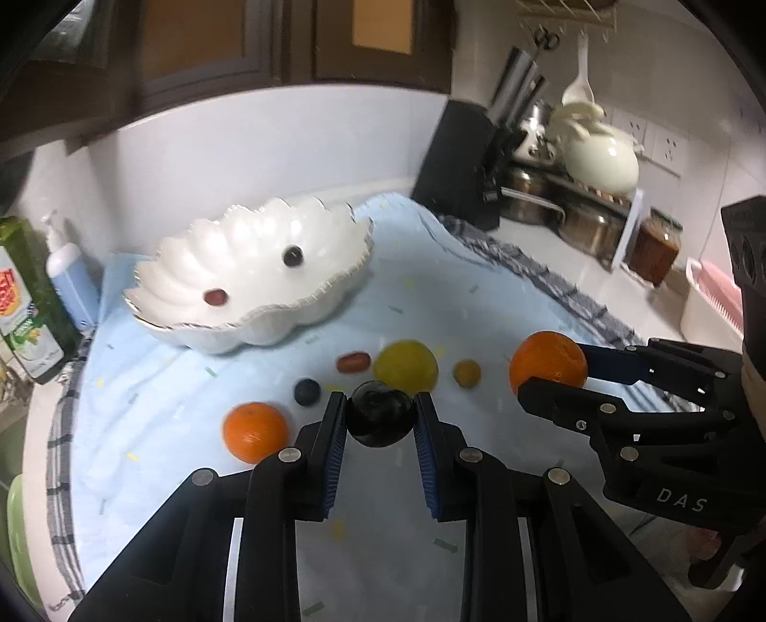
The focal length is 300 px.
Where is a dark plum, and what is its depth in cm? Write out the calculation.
Position in the image: (382, 413)
Edges: (346, 402), (411, 430)
Size in pixels = √((411 - 346)² + (430 - 402)²) = 71 px
Real size ≈ 2.8 cm
Depth = focal length · real size / size in pixels = 300 · 2.8 / 71 = 11.8 cm
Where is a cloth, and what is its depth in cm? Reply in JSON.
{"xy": [168, 397], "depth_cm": 21.0}
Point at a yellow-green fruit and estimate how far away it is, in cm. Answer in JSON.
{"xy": [406, 367], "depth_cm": 20.4}
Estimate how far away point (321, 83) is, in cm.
38.7
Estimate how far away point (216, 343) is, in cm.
21.0
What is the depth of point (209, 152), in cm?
31.4
